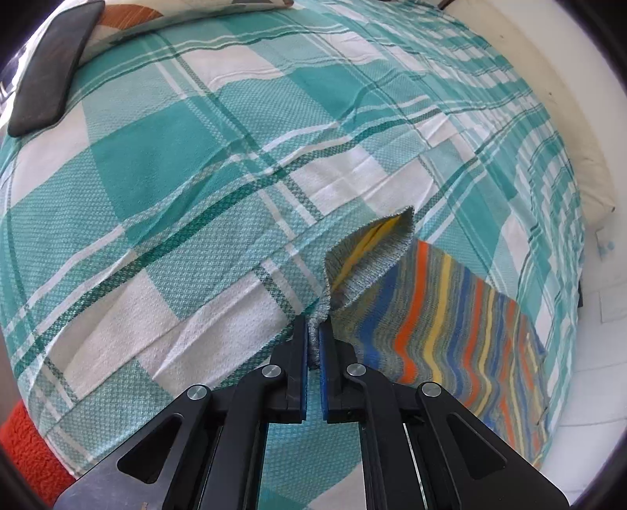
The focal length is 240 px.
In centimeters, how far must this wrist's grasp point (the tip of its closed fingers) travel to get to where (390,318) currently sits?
4.8

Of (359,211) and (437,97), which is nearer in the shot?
(359,211)

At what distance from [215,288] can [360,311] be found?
7.6 centimetres

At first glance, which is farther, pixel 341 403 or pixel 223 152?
pixel 223 152

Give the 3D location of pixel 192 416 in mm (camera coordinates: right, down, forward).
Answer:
(-33, 44, 52)

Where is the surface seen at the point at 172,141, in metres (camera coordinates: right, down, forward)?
(-0.082, -0.071, 0.115)

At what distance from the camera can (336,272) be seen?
127 mm

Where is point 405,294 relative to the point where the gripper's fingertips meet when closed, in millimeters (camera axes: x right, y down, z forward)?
(60, -13, 13)

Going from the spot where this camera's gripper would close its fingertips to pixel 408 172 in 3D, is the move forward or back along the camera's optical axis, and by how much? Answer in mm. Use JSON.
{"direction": "forward", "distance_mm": 44}

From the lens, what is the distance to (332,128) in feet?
0.527

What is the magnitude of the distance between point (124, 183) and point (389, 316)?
6.68 inches

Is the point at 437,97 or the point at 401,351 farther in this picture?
the point at 437,97

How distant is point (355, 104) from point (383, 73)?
100 millimetres

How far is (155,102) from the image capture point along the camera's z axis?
115 millimetres

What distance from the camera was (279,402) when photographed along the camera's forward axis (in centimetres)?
6.5

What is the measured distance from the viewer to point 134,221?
97 mm

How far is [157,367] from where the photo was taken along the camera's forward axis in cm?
8.7

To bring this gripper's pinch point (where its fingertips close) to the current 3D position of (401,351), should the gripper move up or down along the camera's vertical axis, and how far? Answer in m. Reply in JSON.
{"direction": "down", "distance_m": 0.020}

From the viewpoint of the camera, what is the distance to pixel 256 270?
11.7cm

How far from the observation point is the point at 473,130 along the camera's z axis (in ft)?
0.943

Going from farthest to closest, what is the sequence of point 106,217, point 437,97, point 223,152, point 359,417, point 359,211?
point 437,97 > point 359,211 > point 223,152 > point 106,217 > point 359,417

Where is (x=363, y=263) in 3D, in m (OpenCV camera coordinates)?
(0.029, 0.002, 0.133)

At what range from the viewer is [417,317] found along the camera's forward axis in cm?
14.3

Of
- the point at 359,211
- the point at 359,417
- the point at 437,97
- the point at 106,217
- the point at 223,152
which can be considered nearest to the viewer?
the point at 359,417

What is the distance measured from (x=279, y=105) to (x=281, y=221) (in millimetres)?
95

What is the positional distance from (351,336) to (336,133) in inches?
5.49

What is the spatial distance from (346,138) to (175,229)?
0.133 metres
